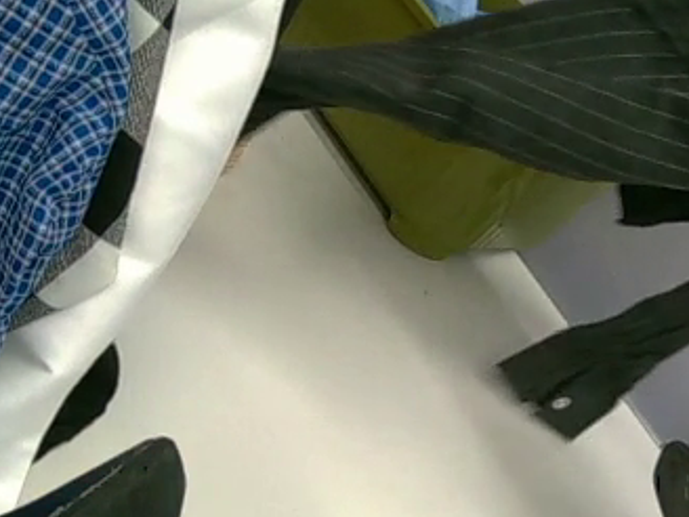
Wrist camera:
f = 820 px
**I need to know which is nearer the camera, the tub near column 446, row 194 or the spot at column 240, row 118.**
the spot at column 240, row 118

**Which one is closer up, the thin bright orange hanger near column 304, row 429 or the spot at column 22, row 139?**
thin bright orange hanger not found

